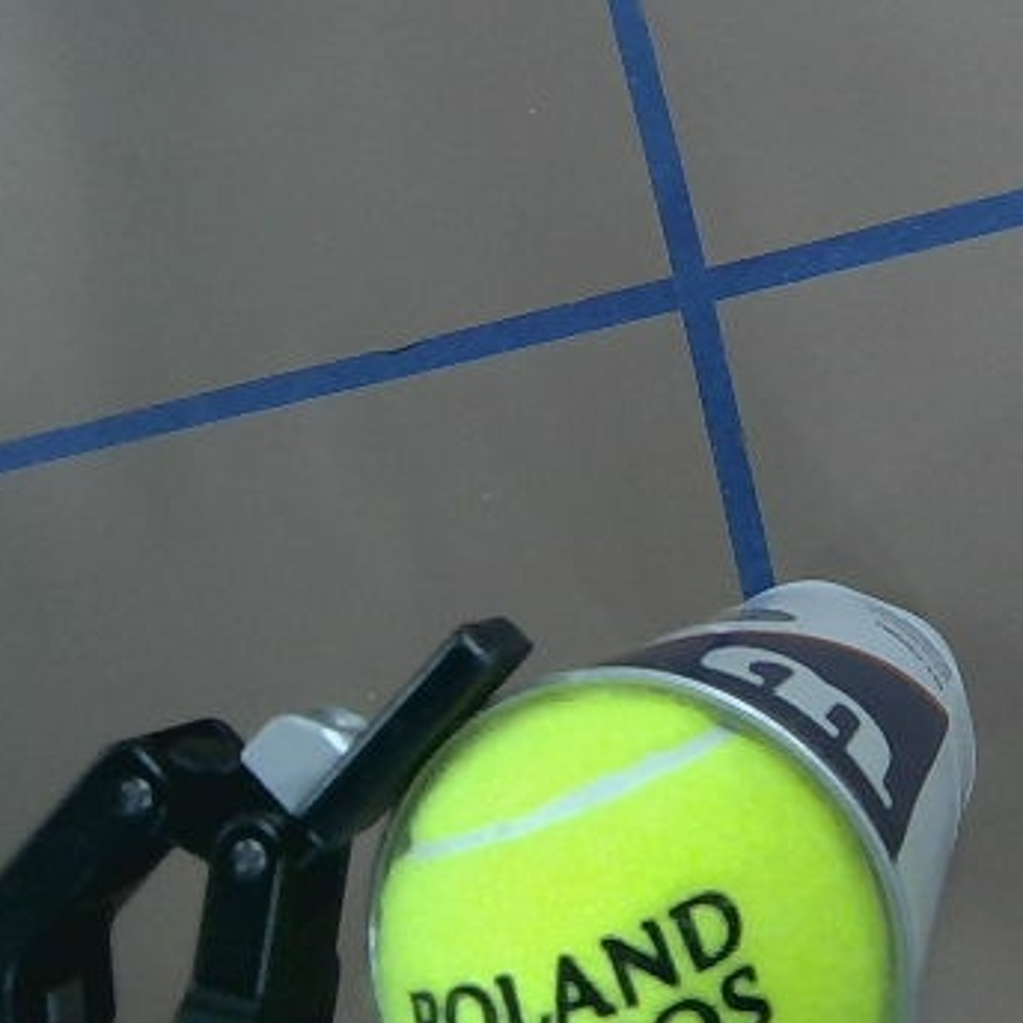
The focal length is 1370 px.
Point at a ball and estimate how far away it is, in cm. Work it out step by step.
Pixel: (620, 884)
Edges: (379, 872), (875, 872)
Size in pixels = 875 − 379 = 496 px
Real size ≈ 6.0 cm
Distance = focal length × real size ÷ size in pixels = 1370 × 6.0 ÷ 496 = 16.6 cm
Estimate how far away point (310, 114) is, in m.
0.439
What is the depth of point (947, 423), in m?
0.377
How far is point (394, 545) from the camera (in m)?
0.426
